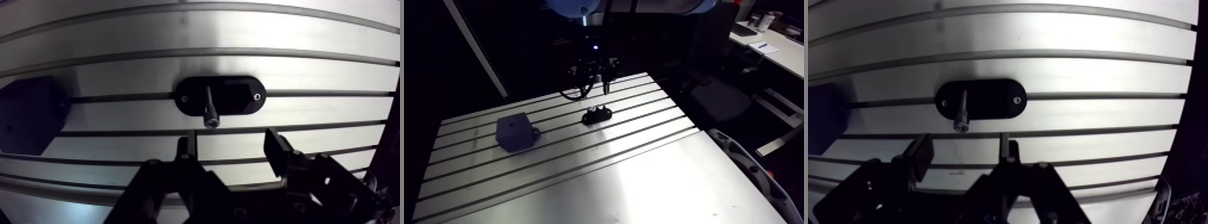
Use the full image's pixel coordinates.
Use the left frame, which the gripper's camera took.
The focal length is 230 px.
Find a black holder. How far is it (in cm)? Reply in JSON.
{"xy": [241, 96], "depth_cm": 25.2}
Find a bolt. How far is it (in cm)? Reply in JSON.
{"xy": [210, 107], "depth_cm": 22.5}
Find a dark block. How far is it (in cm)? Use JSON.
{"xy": [30, 113], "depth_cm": 20.5}
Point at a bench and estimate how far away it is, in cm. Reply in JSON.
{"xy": [297, 36], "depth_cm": 22.9}
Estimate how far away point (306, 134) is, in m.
0.289
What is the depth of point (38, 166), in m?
0.321
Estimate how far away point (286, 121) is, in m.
0.278
